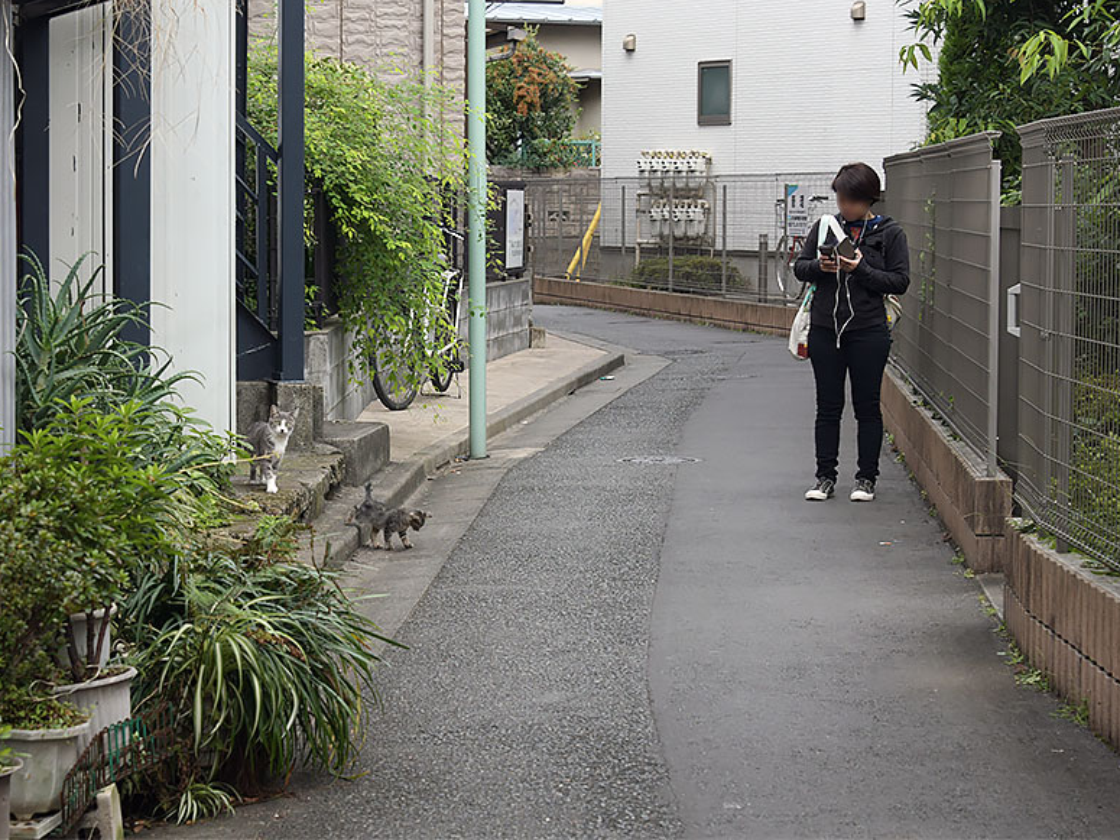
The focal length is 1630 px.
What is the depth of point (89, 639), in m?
4.957
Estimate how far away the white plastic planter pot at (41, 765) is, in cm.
446.9
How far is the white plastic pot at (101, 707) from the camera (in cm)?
474.2
